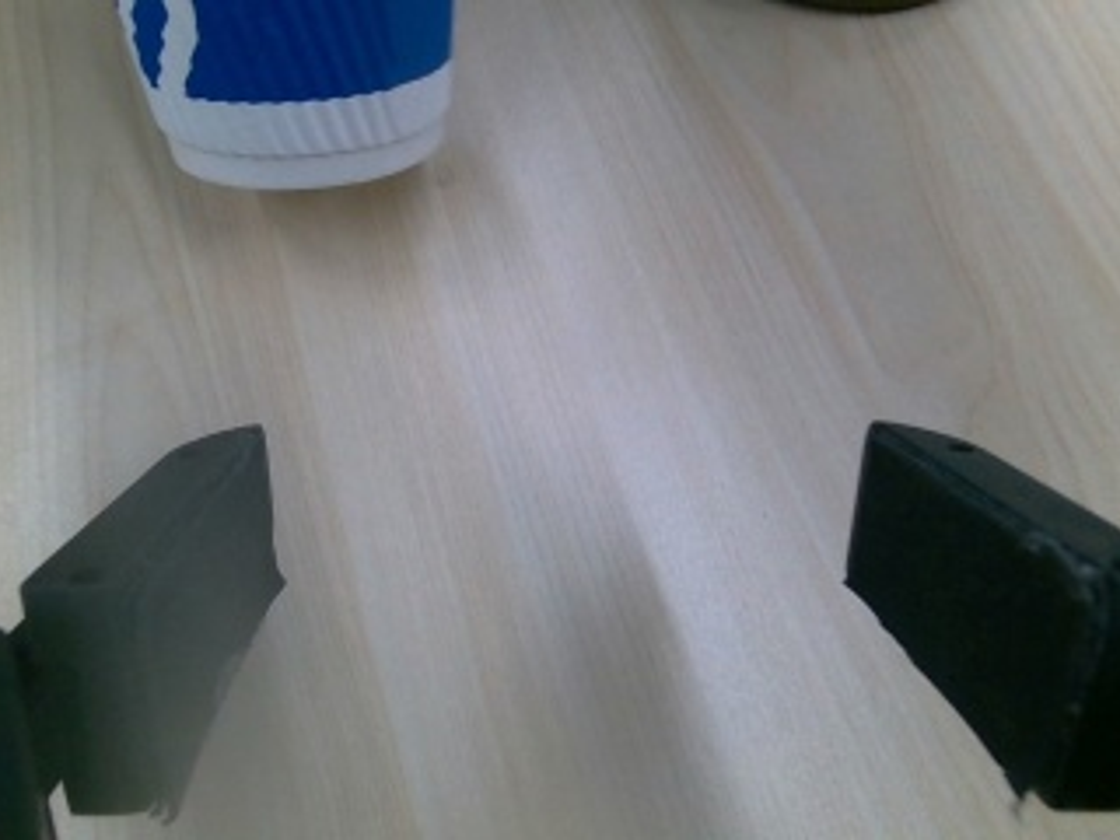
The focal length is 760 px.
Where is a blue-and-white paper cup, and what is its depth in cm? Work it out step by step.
Position in the image: (299, 85)
Opposite edges: (148, 94), (449, 94)
Span in the image = 449 - 148 = 301 px
Real span ~ 5.5 cm
Distance from the camera = focal length * real span / span in the image = 760 * 5.5 / 301 = 13.9 cm
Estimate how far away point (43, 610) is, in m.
0.063
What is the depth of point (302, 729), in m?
0.145
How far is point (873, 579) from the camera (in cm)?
9.3
